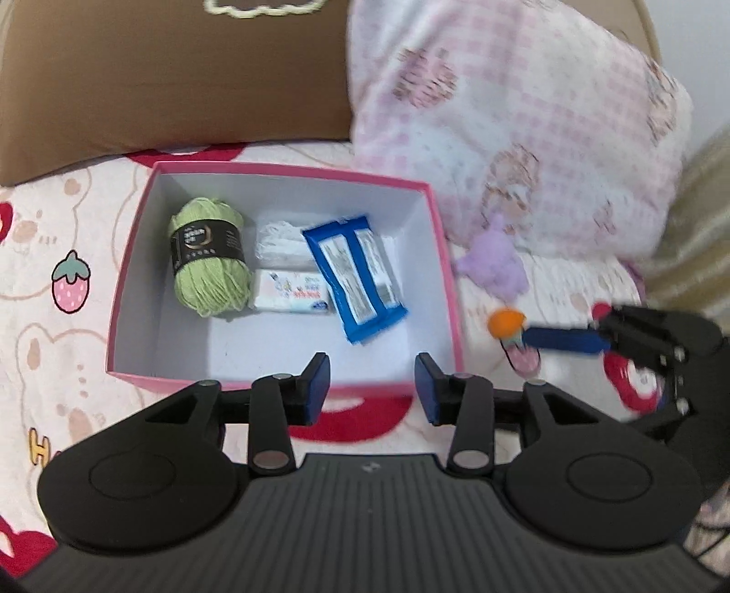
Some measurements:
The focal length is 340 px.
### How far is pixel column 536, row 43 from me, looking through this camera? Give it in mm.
The depth is 305 mm.

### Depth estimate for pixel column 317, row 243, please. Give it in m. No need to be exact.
0.35 m from the camera.

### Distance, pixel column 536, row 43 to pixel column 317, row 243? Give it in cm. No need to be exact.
I'd say 36 cm.

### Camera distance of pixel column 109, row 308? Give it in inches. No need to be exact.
It's about 12 in away.

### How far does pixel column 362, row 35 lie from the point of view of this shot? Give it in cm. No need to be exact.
30 cm.

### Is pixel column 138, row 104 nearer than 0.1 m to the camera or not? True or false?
False.

